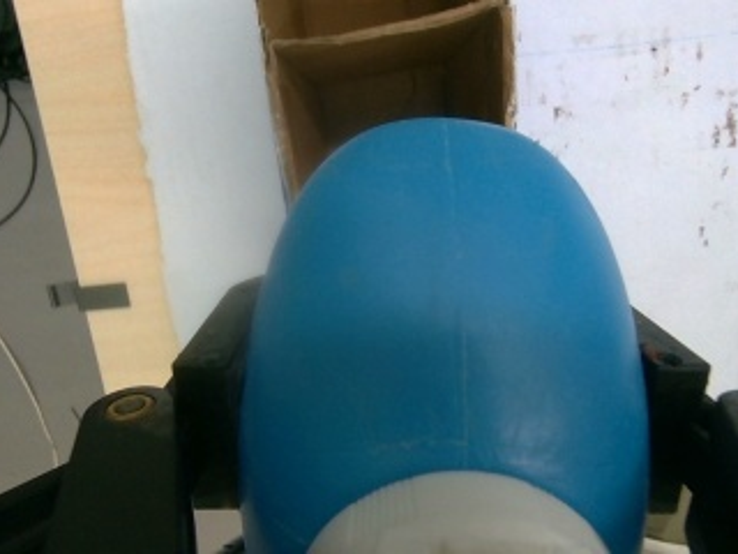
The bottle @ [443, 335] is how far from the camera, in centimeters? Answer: Depth: 6.5 cm.
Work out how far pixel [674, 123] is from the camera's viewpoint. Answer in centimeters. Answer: Roughly 36.7 cm from the viewpoint.
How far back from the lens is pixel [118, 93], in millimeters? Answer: The camera is 384 mm from pixel [118, 93].
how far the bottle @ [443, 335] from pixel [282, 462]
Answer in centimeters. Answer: I'd say 2.7 cm.
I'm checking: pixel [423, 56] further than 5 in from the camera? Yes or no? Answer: Yes
